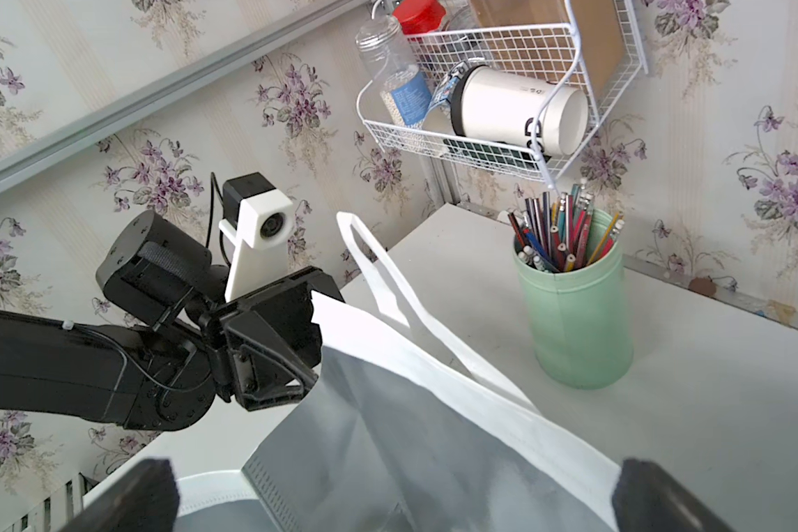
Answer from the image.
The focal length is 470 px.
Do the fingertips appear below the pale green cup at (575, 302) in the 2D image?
Yes.
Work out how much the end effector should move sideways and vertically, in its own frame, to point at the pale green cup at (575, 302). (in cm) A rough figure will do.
Right: 18 cm, down: 18 cm.
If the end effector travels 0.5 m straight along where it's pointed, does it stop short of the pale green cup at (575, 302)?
No.
